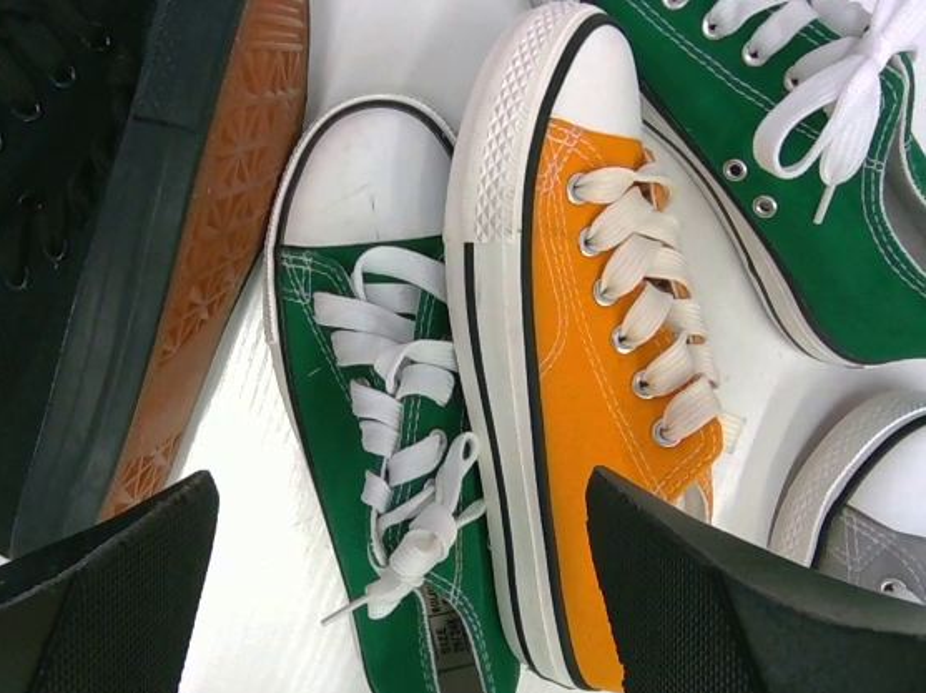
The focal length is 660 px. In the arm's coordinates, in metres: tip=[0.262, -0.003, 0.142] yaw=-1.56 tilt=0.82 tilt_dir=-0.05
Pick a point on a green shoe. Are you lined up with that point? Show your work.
Green shoe: pixel (394, 449)
Spot straight below the gripper: (384, 443)
Error right in the image ≈ 0.004 m
Error up in the image ≈ -0.002 m
Image right, in the arm's axes = (cos(yaw), sin(yaw)) = (cos(-1.56), sin(-1.56)) = (0.011, -1.000)
Image up, in the arm's axes = (-sin(yaw), cos(yaw)) = (1.000, 0.011)
Move = error right * image right + error up * image up = 0.004 * (0.011, -1.000) + (-0.002) * (1.000, 0.011) = (-0.002, -0.004) m
Goal = tip + move = (0.262, -0.003) + (-0.002, -0.004) = (0.260, -0.007) m
Length of the move = sqrt((-0.002)^2 + (-0.004)^2) = 0.004 m
Lined up (within 0.02 m)? 0.004 < 0.02, so yes
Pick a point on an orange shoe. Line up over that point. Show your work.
Orange shoe: pixel (594, 314)
Spot straight below the gripper: (384, 443)
Error right in the image ≈ 0.068 m
Error up in the image ≈ 0.042 m
Image right, in the arm's axes = (cos(yaw), sin(yaw)) = (cos(-1.56), sin(-1.56)) = (0.011, -1.000)
Image up, in the arm's axes = (-sin(yaw), cos(yaw)) = (1.000, 0.011)
Move = error right * image right + error up * image up = 0.068 * (0.011, -1.000) + 0.042 * (1.000, 0.011) = (0.043, -0.068) m
Goal = tip + move = (0.262, -0.003) + (0.043, -0.068) = (0.305, -0.071) m
Length of the move = sqrt(0.043^2 + (-0.068)^2) = 0.080 m
Lined up before the move (within 0.02 m)? 0.080 >= 0.02, so no
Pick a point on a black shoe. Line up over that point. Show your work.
Black shoe: pixel (30, 198)
Spot straight below the gripper: (384, 443)
Error right in the image ≈ -0.118 m
Error up in the image ≈ 0.083 m
Image right, in the arm's axes = (cos(yaw), sin(yaw)) = (cos(-1.56), sin(-1.56)) = (0.011, -1.000)
Image up, in the arm's axes = (-sin(yaw), cos(yaw)) = (1.000, 0.011)
Move = error right * image right + error up * image up = -0.118 * (0.011, -1.000) + 0.083 * (1.000, 0.011) = (0.082, 0.119) m
Goal = tip + move = (0.262, -0.003) + (0.082, 0.119) = (0.344, 0.116) m
Length of the move = sqrt(0.082^2 + 0.119^2) = 0.145 m
Lined up before the move (within 0.02 m)? 0.145 >= 0.02, so no
